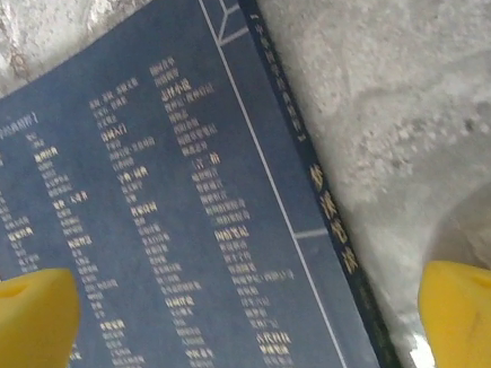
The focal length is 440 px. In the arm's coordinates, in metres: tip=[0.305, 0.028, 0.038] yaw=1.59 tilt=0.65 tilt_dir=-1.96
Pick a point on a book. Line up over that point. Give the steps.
Book: at (152, 168)
Going straight down, the gripper lands at: (287, 252)
Gap right in the picture ≈ -0.042 m
Gap up in the picture ≈ 0.015 m
Picture right, in the arm's axes = (cos(yaw), sin(yaw)) = (cos(1.59), sin(1.59)) = (-0.019, 1.000)
Picture up, in the arm's axes = (-sin(yaw), cos(yaw)) = (-1.000, -0.019)
Move = gap right × picture right + gap up × picture up = -0.042 × (-0.019, 1.000) + 0.015 × (-1.000, -0.019) = (-0.014, -0.042) m
Target = tip + move = (0.305, 0.028) + (-0.014, -0.042) = (0.291, -0.014) m
Length of the move = √((-0.014)² + (-0.042)²) = 0.044 m
Lined up to begin with (within 0.02 m)? 0.044 ≥ 0.02, so no
